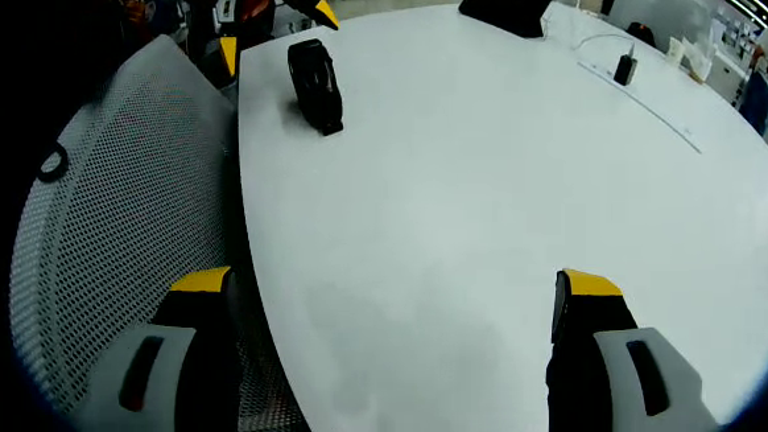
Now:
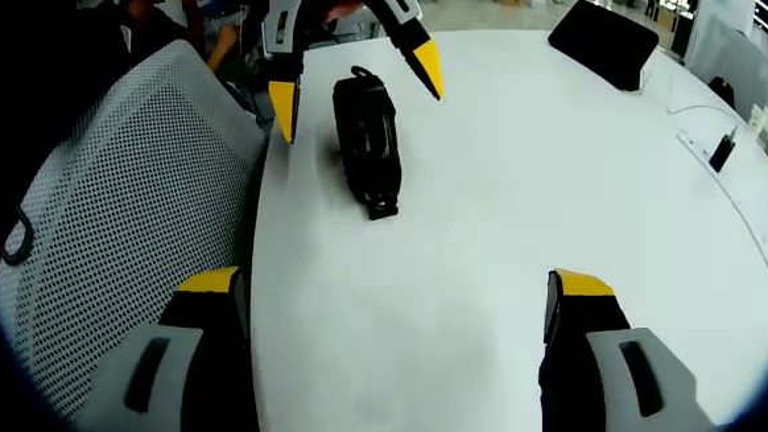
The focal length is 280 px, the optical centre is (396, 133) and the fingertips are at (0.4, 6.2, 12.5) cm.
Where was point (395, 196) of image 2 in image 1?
[339, 119]
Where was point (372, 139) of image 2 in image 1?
[319, 75]
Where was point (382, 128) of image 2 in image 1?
[324, 69]
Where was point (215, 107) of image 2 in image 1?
[195, 86]
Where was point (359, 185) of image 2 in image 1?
[313, 113]
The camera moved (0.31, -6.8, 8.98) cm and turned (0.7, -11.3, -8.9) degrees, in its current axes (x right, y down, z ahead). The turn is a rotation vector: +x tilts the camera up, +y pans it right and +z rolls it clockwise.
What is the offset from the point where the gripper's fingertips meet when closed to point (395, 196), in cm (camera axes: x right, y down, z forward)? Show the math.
Match in image 1: (339, 119)
Lens distortion: small
Corrected for the turn = (339, 119) rotated by (-0.7, 11.3, 8.9) degrees = (397, 118)
Parallax in y = 118 - 196 = -78 px
Pixels from centre = 118 - 133 = -15 px
Depth = (focal length · move down - pixels from centre · move ahead) / parallax = (280 · (-6.8) - (-15) · 8.98) / (-78) = (-1904 - (-134.7)) / (-78) = -1769.3 / (-78) = 22.7 cm
Right of the camera = (x - centre x) · depth / focal length = (395 - 396) · 22.7 / 280 = -0.1 cm
Down from the camera = (y - centre y) · depth / focal length = (196 - 133) · 22.7 / 280 = 5.1 cm
Offset = (right, down, depth) - fingertips = (-0.1, 5.1, 22.7) - (0.4, 6.2, 12.5) = (-0.5, -1.1, 10.2) cm
Would closing now pinch that exact spot? no
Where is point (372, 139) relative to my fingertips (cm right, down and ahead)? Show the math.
Match in image 1: (319, 75)
Lens distortion: small
Corrected for the turn = (319, 75) rotated by (-0.7, 11.3, 8.9) degrees = (385, 74)
Parallax in y = 74 - 139 = -65 px
Pixels from centre = 74 - 133 = -59 px
Depth = (focal length · move down - pixels from centre · move ahead) / parallax = (280 · (-6.8) - (-59) · 8.98) / (-65) = (-1904 - (-529.82)) / (-65) = -1374.18 / (-65) = 21.1 cm
Right of the camera = (x - centre x) · depth / focal length = (372 - 396) · 21.1 / 280 = -1.8 cm
Down from the camera = (y - centre y) · depth / focal length = (139 - 133) · 21.1 / 280 = 0.5 cm
Offset = (right, down, depth) - fingertips = (-1.8, 0.5, 21.1) - (0.4, 6.2, 12.5) = (-2.2, -5.7, 8.6) cm
Would closing now pinch that exact spot? no
